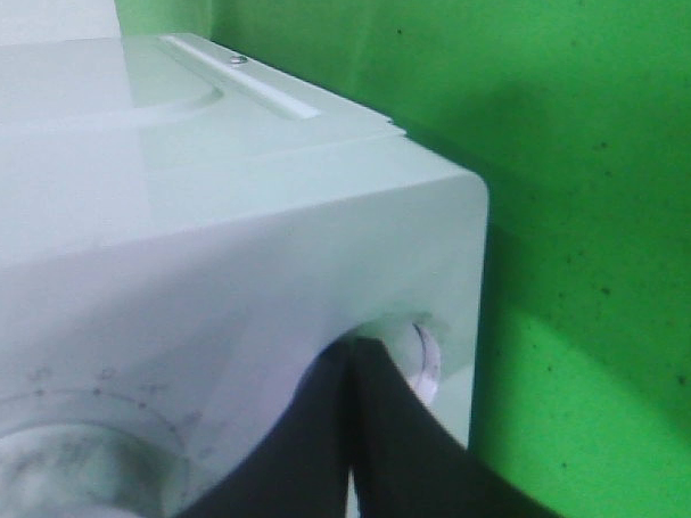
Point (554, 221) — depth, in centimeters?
12.2cm

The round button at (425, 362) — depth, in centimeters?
12.3cm

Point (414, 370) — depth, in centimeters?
12.3cm

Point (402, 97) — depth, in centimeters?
16.2cm

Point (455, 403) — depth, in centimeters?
13.5cm

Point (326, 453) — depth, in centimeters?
7.8cm

